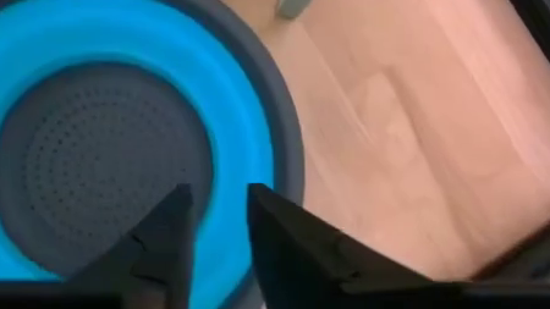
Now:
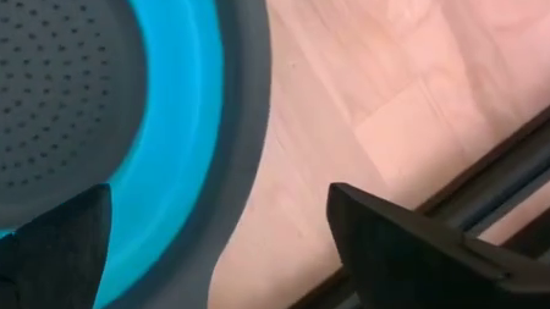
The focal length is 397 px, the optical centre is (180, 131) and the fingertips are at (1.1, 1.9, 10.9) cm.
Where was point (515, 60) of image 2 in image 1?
[486, 204]
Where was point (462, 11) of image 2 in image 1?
[441, 163]
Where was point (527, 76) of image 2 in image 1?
[498, 218]
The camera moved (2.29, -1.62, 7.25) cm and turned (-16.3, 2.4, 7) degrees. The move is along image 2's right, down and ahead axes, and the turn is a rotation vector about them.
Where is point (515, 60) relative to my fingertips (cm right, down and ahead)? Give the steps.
Match in image 1: (486, 204)
Lens distortion: small
Without the rotation = (486, 204) rotated by (16.3, -2.4, -7) degrees = (460, 54)
Shift in x = 460 − 515 = -55 px
Pixels from centre = 460 − 180 = 280 px
Depth = (focal length × move right − pixels from centre × move ahead) / shift = (397 × 2.29 − 280 × 7.25) / (-55) = (909.13 − 2030) / (-55) = -1120.87 / (-55) = 20.4 cm
Right of the camera ≈ 17.5 cm
Down from the camera ≈ -3.7 cm
From the fingertips = (right, down, depth) − fingertips = (17.5, -3.7, 20.4) − (1.1, 1.9, 10.9) = (16.4, -5.6, 9.5) cm
Between the fingers? no
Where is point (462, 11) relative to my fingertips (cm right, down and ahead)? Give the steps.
Match in image 1: (441, 163)
Lens distortion: small
Without the rotation = (441, 163) rotated by (16.3, -2.4, -7) degrees = (420, 18)
Shift in x = 420 − 462 = -42 px
Pixels from centre = 420 − 180 = 240 px
Depth = (focal length × move right − pixels from centre × move ahead) / shift = (397 × 2.29 − 240 × 7.25) / (-42) = (909.13 − 1740) / (-42) = -830.87 / (-42) = 19.8 cm
Right of the camera ≈ 14.3 cm
Down from the camera ≈ -6.1 cm
From the fingertips = (right, down, depth) − fingertips = (14.3, -6.1, 19.8) − (1.1, 1.9, 10.9) = (13.2, -8.0, 8.9) cm
Between the fingers? no
